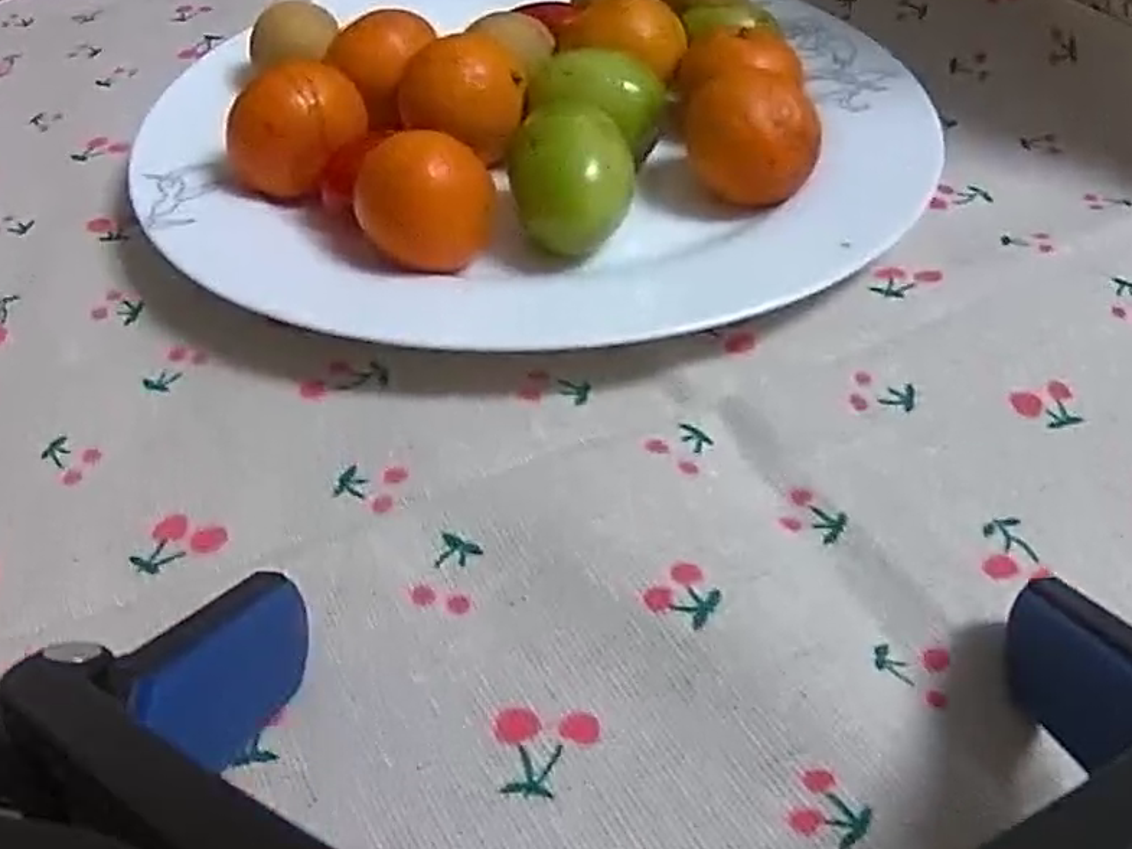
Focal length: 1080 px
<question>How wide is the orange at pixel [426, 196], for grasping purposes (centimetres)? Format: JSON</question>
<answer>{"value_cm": 2.9}</answer>
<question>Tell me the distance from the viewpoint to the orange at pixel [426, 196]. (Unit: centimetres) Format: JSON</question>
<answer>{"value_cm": 20.8}</answer>
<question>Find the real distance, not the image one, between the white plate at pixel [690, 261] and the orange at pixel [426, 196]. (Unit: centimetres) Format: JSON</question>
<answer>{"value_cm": 5.6}</answer>
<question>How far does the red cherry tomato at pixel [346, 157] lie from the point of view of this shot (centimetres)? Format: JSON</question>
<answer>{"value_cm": 23.3}</answer>
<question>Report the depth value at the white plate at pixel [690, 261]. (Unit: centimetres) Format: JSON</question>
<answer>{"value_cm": 22.2}</answer>
